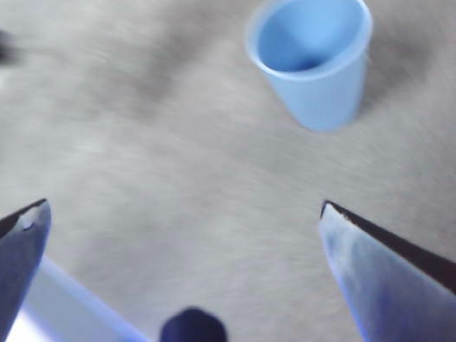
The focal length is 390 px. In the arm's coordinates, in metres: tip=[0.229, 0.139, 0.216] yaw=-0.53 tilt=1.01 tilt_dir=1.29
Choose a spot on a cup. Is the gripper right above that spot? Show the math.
Cup: at (307, 39)
Spot straight below the gripper: (285, 310)
Error right in the picture: about 0.057 m
Error up in the picture: about 0.197 m
Picture right, in the arm's axes = (cos(yaw), sin(yaw)) = (cos(-0.53), sin(-0.53)) = (0.863, -0.506)
Picture up, in the arm's axes = (-sin(yaw), cos(yaw)) = (0.506, 0.863)
Move = error right * picture right + error up * picture up = 0.057 * (0.863, -0.506) + 0.197 * (0.506, 0.863) = (0.149, 0.141) m
Goal = tip + move = (0.229, 0.139) + (0.149, 0.141) = (0.378, 0.280) m
Distance to move = sqrt(0.149^2 + 0.141^2) = 0.205 m
Lined up (within 0.02 m)? 0.205 >= 0.02, so no
